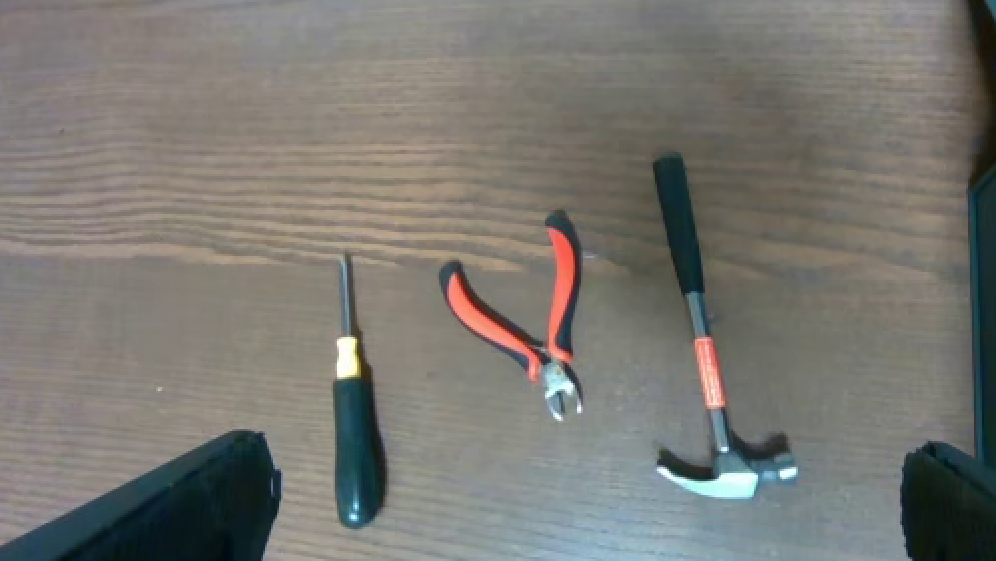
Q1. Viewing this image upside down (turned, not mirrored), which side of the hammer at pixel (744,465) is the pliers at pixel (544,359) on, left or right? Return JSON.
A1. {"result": "right"}

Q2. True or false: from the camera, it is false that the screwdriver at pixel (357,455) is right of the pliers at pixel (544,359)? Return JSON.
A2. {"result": "true"}

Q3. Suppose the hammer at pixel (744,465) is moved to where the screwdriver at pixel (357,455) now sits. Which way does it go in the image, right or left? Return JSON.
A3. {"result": "left"}

